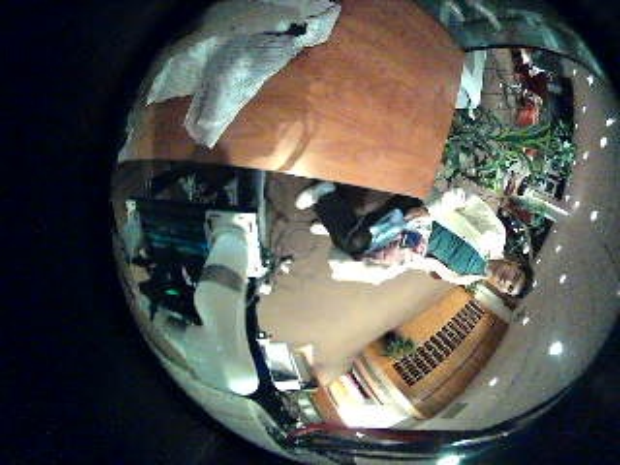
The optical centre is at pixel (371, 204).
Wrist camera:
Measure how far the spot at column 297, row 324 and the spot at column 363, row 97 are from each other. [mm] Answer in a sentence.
The distance separating the spot at column 297, row 324 and the spot at column 363, row 97 is roughly 2431 millimeters.

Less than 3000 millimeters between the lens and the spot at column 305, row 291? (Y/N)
Y

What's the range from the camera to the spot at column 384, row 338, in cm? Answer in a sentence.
The spot at column 384, row 338 is at a depth of 314.4 centimeters.

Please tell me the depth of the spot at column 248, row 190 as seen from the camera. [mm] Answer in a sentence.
The range from the camera to the spot at column 248, row 190 is 543 millimeters.

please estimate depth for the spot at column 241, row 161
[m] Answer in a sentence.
The spot at column 241, row 161 sits 0.189 meters from the camera.

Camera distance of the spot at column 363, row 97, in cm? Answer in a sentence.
The distance from the camera to the spot at column 363, row 97 is 25.2 centimeters.

